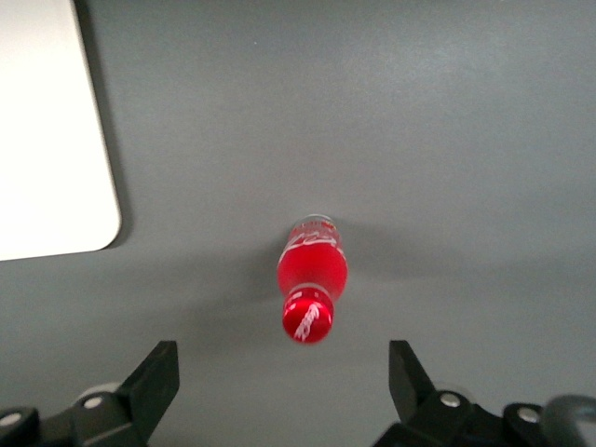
- Which is further off, the tray near (47, 121) or the bottle near (312, 270)? Reply in plain English.
- Farther: the tray
- How far away from the viewer does point (580, 378) sit, in millimetres? Reply in plain English.
- Roughly 372 mm.
- dist the bottle near (312, 270) to point (254, 24), in millimetres? Reply in plain English.
- 228 mm
- At what distance from the camera does point (91, 132) appear, in millimetres? Reply in plain English.
- It's about 332 mm away.
- What distance is point (81, 324) from the camera at, in millimetres? Reply in plain English.
- It's about 374 mm away.
- In this picture, how far from the camera is point (381, 241), in millimetres? Reply in plain English.
- 349 mm.
